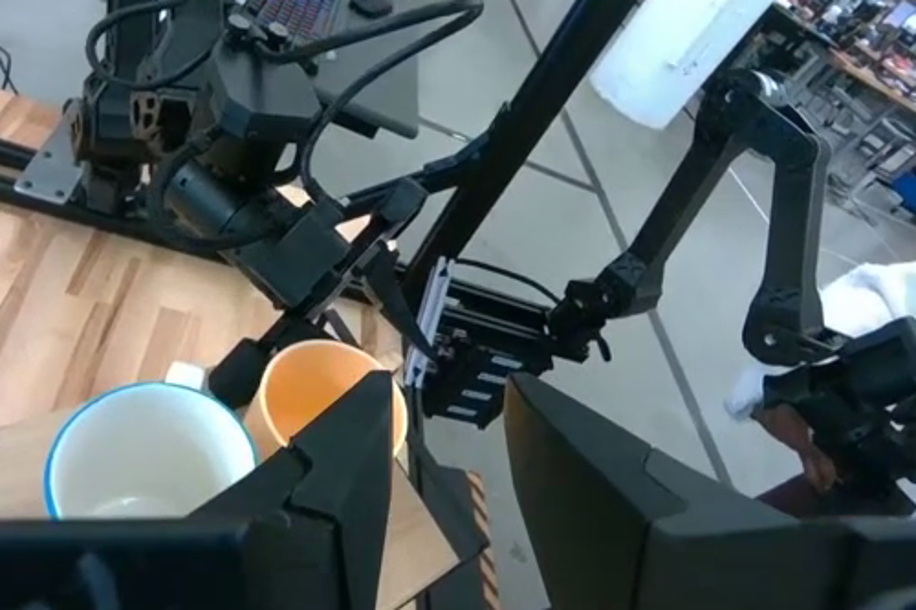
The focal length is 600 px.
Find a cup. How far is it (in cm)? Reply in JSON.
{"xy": [154, 451], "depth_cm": 28.9}
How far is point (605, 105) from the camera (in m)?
4.718
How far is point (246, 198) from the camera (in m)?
0.365
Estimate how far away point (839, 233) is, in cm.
426.2
